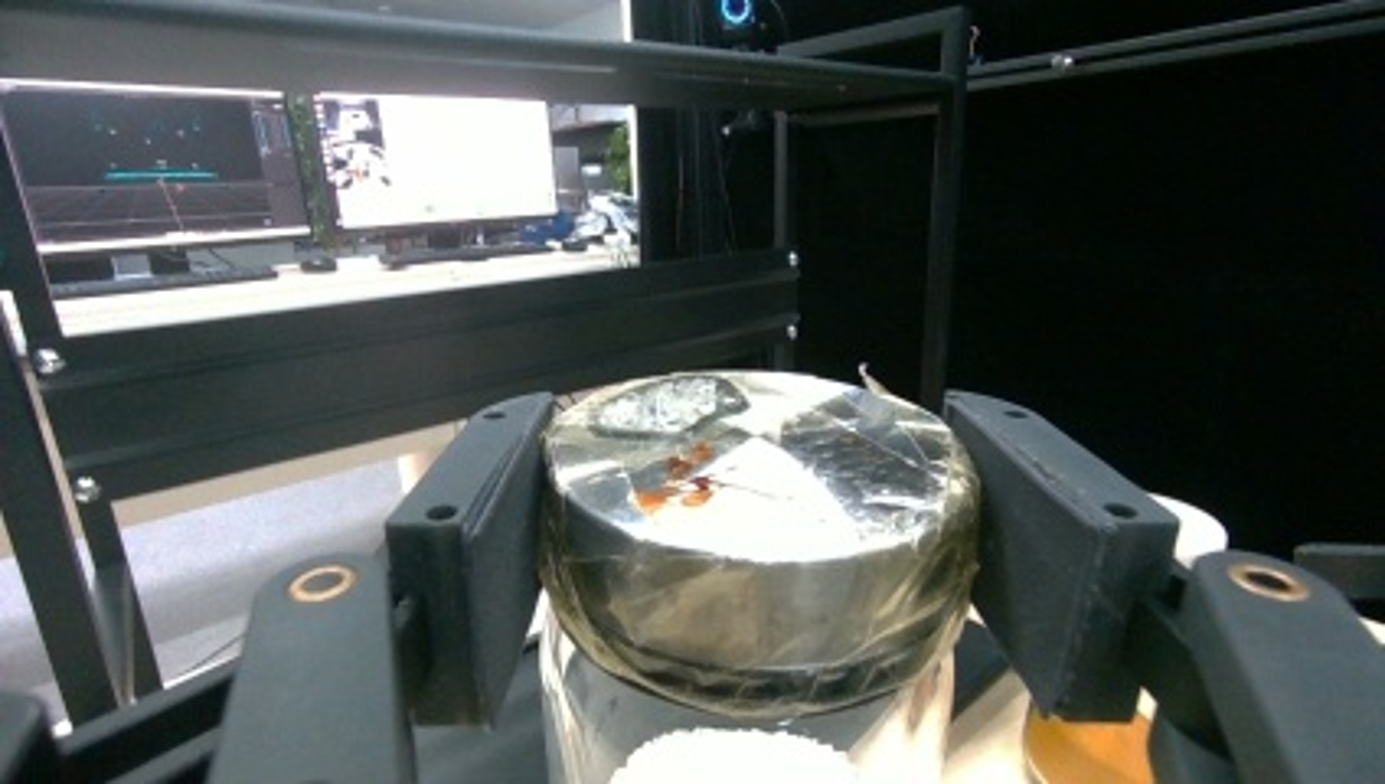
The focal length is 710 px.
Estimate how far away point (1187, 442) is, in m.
0.936
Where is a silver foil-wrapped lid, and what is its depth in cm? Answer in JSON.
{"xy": [762, 521], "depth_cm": 7.7}
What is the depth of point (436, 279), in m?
1.454
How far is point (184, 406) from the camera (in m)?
0.243
